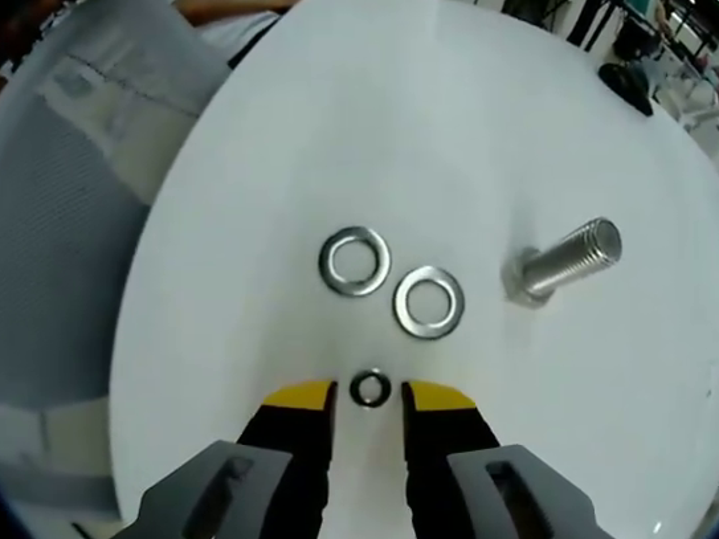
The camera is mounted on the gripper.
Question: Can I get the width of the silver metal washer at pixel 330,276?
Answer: 0.035 m

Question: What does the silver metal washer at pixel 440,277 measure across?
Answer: 0.035 m

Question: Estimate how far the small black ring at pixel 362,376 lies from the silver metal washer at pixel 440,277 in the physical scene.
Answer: 0.061 m

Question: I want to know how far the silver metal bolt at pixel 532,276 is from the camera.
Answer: 0.114 m

